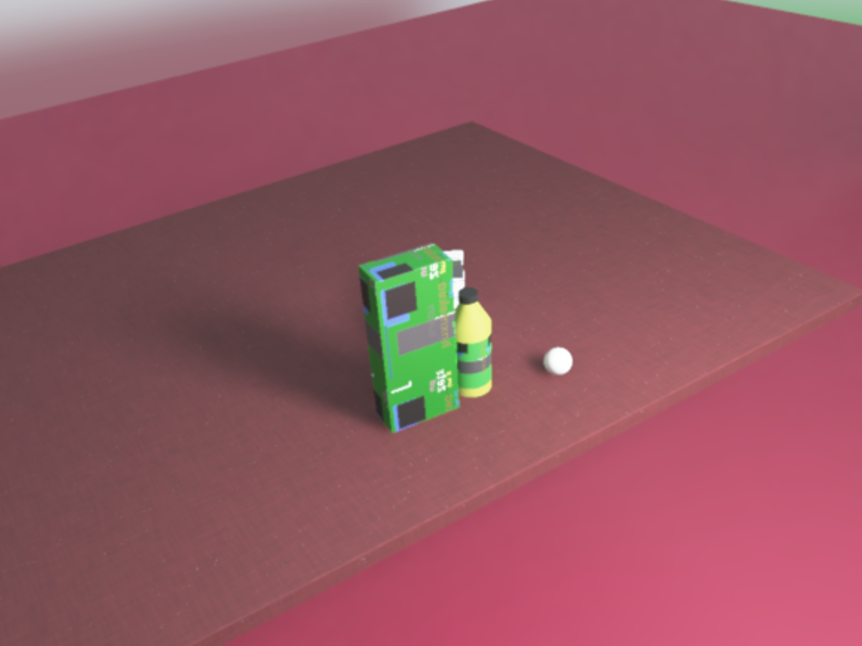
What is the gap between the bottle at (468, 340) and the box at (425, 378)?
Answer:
1.3 cm.
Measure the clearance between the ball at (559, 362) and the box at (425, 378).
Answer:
15.6 cm.
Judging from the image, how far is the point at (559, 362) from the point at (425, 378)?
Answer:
22.7 cm.
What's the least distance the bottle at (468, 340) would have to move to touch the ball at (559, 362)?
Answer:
8.6 cm.
